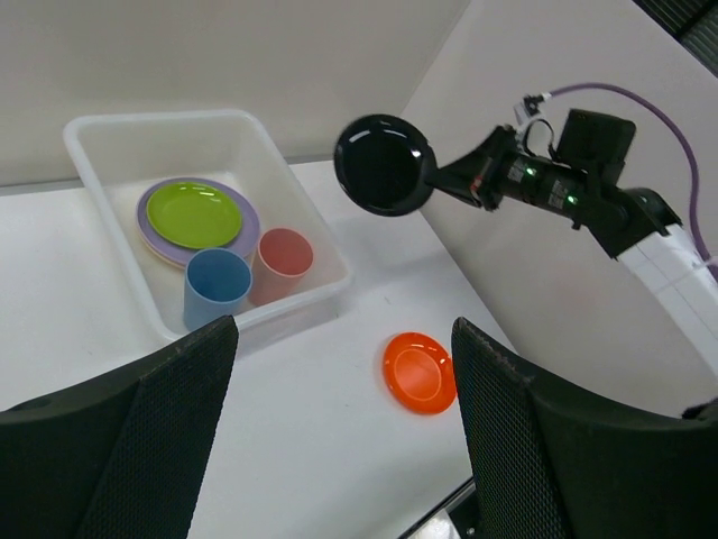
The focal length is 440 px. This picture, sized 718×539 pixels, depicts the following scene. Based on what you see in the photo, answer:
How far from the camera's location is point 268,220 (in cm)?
80.9

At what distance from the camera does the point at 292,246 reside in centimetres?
68.9

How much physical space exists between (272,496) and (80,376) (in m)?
0.295

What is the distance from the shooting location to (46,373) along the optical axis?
0.549 meters

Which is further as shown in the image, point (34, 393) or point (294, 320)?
point (294, 320)

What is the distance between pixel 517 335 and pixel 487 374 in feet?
3.001

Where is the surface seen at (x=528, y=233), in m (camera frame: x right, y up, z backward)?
(0.340, 0.081, -0.880)

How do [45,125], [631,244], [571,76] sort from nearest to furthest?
[631,244] → [45,125] → [571,76]

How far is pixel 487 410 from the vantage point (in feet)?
0.345

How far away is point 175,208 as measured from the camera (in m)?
0.738

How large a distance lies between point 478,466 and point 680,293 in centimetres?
43.3

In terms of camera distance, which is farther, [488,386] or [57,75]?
[57,75]

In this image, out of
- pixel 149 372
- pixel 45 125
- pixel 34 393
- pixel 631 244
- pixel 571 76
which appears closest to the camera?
pixel 149 372

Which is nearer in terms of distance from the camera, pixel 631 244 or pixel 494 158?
pixel 631 244

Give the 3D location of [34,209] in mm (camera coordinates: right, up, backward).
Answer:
(-490, 97, -657)

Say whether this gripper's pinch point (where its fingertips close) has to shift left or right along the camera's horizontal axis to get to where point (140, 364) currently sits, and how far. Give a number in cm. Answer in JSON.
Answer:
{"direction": "left", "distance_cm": 4.4}

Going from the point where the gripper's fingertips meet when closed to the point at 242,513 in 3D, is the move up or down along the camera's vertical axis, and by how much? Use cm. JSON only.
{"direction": "down", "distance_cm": 29.0}

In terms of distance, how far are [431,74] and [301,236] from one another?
53.6cm

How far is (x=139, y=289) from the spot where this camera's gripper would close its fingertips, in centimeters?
46.5

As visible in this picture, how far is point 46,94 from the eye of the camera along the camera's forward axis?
586 mm

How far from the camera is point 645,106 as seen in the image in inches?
26.52

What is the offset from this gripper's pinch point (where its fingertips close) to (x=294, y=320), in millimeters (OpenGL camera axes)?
(-103, -63, -596)

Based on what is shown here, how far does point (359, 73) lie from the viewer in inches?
34.19

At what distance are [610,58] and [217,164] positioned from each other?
2.294ft

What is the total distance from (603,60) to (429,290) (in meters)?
0.503

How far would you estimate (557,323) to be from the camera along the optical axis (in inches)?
34.61

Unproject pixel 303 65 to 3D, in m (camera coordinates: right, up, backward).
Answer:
(-0.098, 0.367, -0.774)
